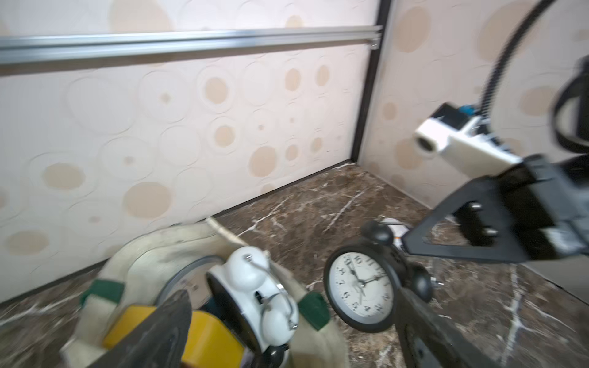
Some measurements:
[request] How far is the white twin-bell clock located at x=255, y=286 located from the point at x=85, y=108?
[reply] 17.7 inches
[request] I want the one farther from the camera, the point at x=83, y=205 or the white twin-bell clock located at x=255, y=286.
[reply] the point at x=83, y=205
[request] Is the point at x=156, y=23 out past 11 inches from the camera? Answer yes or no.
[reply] yes
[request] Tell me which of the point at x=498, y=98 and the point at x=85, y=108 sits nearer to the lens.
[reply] the point at x=85, y=108
